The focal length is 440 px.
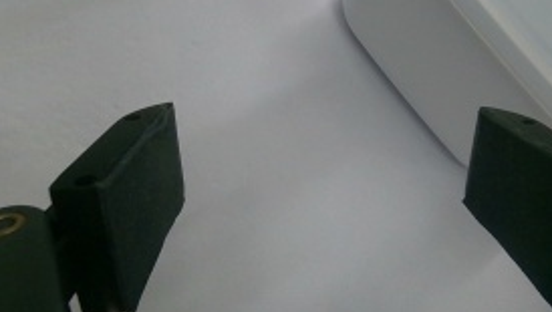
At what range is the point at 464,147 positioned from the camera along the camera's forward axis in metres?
0.181

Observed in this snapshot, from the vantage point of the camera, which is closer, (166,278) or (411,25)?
(166,278)

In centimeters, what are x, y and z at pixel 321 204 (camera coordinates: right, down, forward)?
(1.7, 1.8, 16.3)

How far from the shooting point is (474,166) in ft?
0.351

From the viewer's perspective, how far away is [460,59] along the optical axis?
15.6cm

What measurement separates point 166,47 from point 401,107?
4.06 inches

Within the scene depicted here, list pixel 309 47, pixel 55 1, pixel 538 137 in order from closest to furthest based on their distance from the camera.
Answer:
1. pixel 538 137
2. pixel 55 1
3. pixel 309 47

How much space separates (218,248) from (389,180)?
0.075 meters

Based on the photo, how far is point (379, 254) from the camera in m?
0.163

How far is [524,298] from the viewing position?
177 mm

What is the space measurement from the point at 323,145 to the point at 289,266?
0.162 ft

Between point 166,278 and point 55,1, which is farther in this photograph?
point 55,1

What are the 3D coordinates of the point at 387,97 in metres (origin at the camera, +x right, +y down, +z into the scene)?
(0.050, -0.026, 0.192)

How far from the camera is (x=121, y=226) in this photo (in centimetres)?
7.7

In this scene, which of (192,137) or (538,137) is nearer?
(538,137)

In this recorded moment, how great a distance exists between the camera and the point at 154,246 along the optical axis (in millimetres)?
92

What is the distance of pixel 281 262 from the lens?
0.151 m

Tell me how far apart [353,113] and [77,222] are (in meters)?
0.131

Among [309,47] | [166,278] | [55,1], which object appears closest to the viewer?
[166,278]

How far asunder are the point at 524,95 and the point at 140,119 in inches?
4.92

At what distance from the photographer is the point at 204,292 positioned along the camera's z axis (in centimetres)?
13.9

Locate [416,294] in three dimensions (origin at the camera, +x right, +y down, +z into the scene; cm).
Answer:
(5.3, 5.2, 16.2)

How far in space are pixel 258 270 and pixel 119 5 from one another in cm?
11.1
